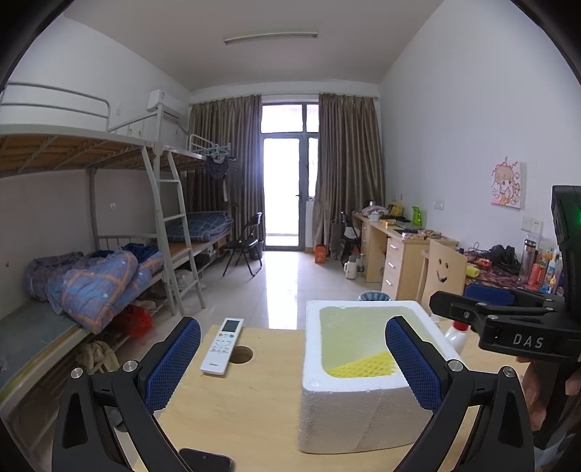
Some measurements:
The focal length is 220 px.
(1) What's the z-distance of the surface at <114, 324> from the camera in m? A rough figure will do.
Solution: 1.2 m.
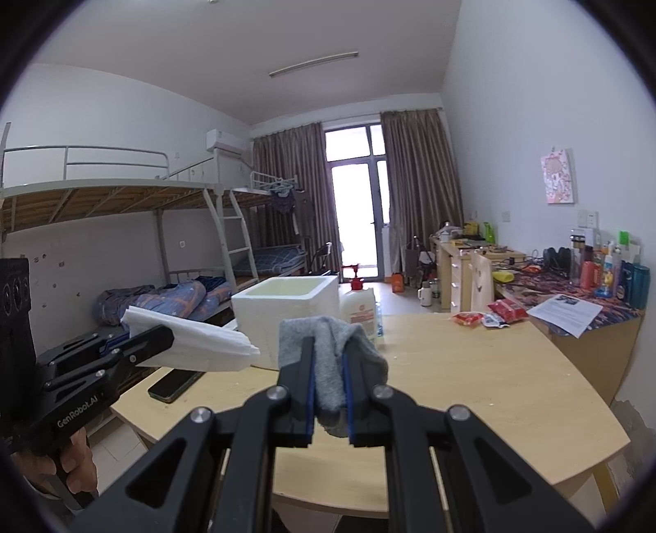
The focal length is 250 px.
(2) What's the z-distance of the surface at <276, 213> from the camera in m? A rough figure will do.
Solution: 4.1 m.
